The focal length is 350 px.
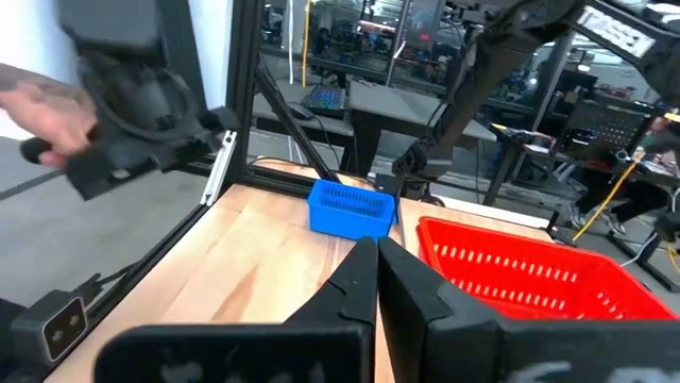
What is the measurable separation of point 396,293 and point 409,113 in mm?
1038

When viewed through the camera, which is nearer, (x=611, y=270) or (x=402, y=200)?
(x=611, y=270)

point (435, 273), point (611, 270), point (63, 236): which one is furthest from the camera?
point (63, 236)

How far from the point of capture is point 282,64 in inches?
141.61

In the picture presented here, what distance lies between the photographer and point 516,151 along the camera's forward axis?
2.58 meters

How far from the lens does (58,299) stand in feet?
1.03

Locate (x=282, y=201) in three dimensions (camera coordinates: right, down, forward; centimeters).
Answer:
(-12.8, 2.1, 68.9)

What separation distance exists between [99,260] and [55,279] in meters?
0.18

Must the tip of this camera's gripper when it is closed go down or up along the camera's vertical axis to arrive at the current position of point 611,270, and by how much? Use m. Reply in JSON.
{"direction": "down", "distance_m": 0.039}

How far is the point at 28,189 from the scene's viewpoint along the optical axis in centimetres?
195.3

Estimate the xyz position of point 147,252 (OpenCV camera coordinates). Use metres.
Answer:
(-0.276, 0.086, 0.476)

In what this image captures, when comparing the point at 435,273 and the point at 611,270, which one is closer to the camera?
the point at 435,273

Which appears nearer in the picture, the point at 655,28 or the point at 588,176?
the point at 655,28

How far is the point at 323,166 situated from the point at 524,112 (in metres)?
3.56

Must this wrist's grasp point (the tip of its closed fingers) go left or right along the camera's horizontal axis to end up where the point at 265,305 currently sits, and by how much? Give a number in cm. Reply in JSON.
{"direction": "left", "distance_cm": 11.1}

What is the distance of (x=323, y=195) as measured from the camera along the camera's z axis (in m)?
0.69

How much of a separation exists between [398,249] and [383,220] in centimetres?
49.7

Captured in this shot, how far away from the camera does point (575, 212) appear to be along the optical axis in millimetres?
3268

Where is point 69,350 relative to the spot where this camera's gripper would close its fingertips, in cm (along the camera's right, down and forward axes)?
(-27.1, 13.1, 21.2)

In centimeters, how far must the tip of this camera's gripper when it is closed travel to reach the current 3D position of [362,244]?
1.4

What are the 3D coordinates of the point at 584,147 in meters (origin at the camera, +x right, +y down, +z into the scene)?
(1.571, -0.287, 2.252)

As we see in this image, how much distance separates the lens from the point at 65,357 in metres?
0.32

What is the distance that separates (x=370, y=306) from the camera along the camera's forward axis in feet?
0.21

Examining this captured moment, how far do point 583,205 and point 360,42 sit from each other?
267.3cm

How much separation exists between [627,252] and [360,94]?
3.32 metres

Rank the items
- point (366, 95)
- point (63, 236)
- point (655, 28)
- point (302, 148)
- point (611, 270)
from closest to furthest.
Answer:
point (611, 270) < point (655, 28) < point (302, 148) < point (366, 95) < point (63, 236)

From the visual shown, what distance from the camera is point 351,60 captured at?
11.763 ft
